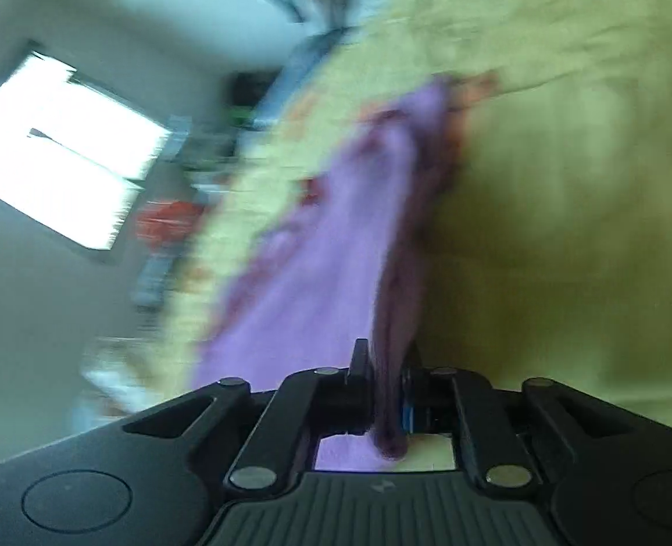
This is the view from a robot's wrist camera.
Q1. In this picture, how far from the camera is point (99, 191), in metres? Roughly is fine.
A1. Roughly 2.5 m.

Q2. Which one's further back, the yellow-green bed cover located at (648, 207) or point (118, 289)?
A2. Point (118, 289), I'd say.

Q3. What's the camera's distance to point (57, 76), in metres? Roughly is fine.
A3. Looks like 2.4 m.

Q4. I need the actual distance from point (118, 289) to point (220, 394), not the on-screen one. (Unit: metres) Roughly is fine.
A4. About 2.6 m.

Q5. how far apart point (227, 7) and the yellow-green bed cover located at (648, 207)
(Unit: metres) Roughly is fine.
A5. About 3.1 m.

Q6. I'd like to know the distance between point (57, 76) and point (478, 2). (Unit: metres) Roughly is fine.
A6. About 3.3 m apart.

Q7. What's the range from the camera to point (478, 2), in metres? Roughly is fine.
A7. About 0.3 m.

